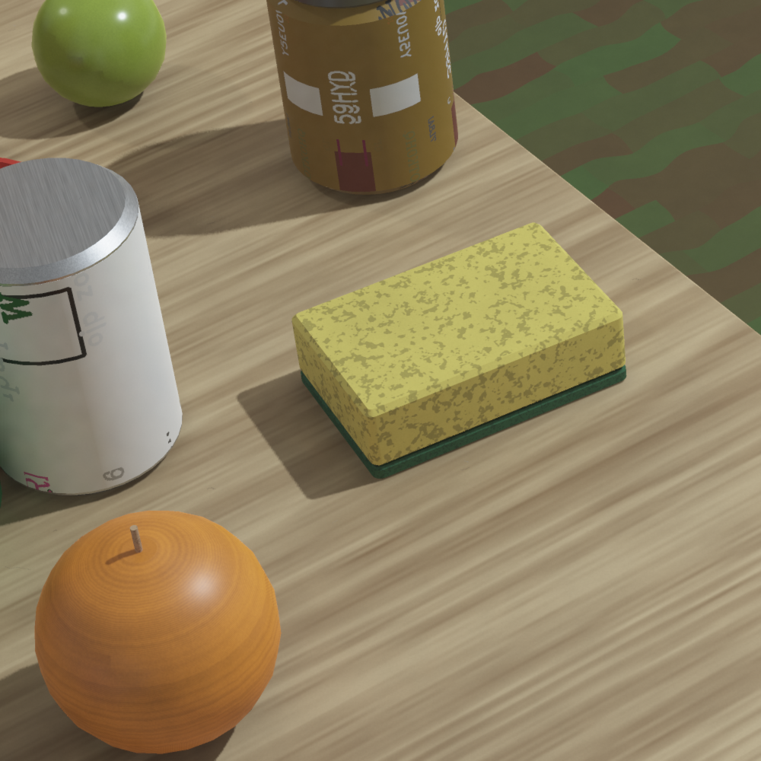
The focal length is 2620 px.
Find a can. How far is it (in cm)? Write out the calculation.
Pixel: (79, 332)
Edges: (91, 163), (91, 494)
Span in pixels = 494 − 163 = 331 px
Actual span ≈ 12.5 cm
Distance = focal length × actual span ÷ span in pixels = 2620 × 12.5 ÷ 331 = 98.9 cm
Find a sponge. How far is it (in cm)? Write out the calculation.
Pixel: (459, 348)
Edges: (319, 404), (601, 289)
Span in pixels = √((601 − 319)² + (404 − 289)²) = 305 px
Actual span ≈ 11.7 cm
Distance = focal length × actual span ÷ span in pixels = 2620 × 11.7 ÷ 305 = 100.5 cm
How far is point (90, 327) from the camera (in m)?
0.941
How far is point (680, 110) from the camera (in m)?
2.701
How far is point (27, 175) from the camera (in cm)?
96.6
